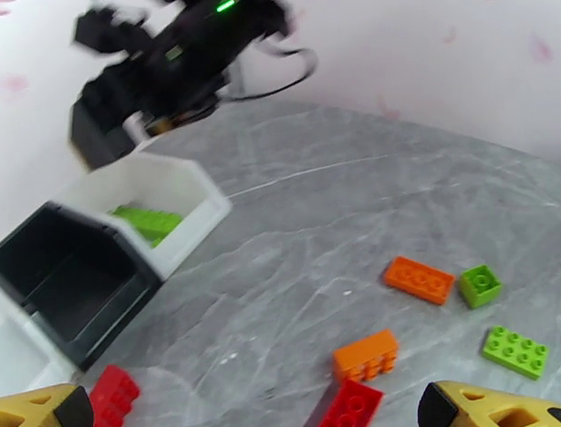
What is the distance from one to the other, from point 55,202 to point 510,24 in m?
0.71

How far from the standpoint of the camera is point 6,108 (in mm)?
422

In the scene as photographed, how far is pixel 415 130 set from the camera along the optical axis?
23.16 inches

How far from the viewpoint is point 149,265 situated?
0.34 meters

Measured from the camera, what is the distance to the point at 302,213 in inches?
17.75

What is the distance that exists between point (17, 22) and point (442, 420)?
2.028ft

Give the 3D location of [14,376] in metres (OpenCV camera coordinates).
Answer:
(-0.271, 0.167, 0.289)

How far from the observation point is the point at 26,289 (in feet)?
1.21

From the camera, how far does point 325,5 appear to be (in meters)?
0.63

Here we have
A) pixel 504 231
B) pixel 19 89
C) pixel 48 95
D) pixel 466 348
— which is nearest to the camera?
pixel 466 348

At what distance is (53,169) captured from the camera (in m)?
0.52

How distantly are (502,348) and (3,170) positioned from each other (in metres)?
0.64

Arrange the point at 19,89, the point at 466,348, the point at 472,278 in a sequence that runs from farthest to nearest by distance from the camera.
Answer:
the point at 19,89, the point at 472,278, the point at 466,348

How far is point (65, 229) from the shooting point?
382mm

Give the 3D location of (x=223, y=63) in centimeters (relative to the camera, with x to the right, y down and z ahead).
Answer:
(-3.9, -10.5, 25.0)

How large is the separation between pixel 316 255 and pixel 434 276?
0.12m

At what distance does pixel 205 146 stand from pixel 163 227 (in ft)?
0.75

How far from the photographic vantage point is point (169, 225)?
0.42 metres

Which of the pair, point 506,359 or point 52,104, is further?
point 52,104

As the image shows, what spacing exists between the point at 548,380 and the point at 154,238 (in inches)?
17.46

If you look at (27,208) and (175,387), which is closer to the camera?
(175,387)

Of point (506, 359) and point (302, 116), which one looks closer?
point (506, 359)

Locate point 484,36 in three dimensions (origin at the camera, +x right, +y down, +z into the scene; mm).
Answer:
(346, -295, 511)
